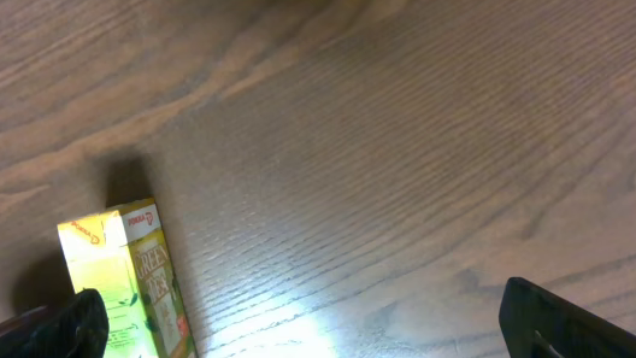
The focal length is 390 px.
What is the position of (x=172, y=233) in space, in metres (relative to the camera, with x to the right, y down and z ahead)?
(-0.102, 0.038, 0.270)

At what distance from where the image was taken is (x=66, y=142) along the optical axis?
0.264m

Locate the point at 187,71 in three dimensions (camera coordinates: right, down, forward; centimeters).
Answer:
(-9.0, -7.4, 26.3)

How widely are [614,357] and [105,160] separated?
0.931ft

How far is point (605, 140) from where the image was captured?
0.275m

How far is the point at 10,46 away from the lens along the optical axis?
25.8cm

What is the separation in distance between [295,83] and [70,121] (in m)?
0.160

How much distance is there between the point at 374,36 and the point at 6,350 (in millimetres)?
254

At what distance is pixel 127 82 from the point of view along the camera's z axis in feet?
0.861

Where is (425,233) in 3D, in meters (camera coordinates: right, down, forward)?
(0.074, 0.037, 0.275)

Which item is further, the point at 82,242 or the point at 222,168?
the point at 222,168

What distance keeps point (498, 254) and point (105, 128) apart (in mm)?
287

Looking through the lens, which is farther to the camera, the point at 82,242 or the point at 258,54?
the point at 258,54

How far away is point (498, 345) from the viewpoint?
282 mm

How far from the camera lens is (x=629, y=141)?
10.83 inches

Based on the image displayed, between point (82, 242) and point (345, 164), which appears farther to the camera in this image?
point (345, 164)

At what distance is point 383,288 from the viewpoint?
0.277 meters

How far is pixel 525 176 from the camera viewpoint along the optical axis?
0.274 meters

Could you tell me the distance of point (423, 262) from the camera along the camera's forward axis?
0.277 m

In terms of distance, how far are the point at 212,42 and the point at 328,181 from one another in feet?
0.405

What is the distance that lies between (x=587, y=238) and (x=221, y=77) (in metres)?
0.275
